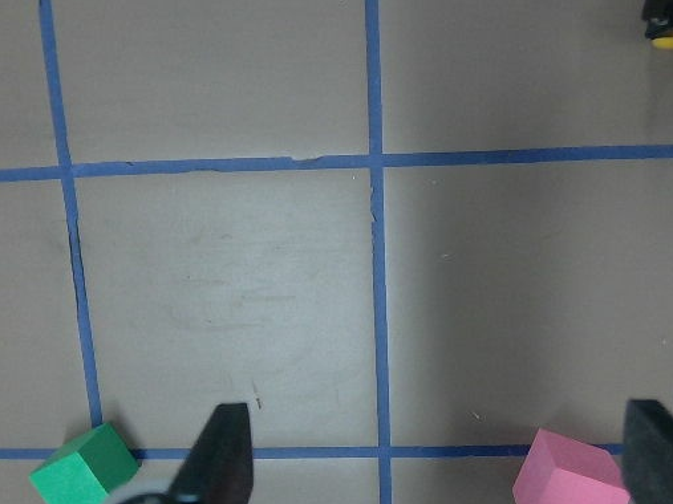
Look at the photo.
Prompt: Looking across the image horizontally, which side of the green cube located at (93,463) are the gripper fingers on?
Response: right

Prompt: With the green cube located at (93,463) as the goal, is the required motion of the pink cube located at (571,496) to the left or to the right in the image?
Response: left

